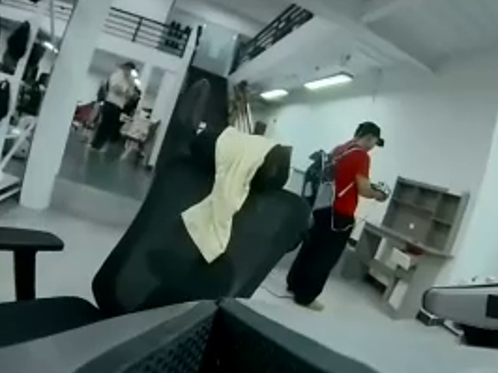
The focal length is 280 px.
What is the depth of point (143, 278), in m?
0.768
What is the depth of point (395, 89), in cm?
331.6
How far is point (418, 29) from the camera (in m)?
2.440
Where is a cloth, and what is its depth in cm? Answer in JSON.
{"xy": [240, 152], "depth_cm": 85.1}
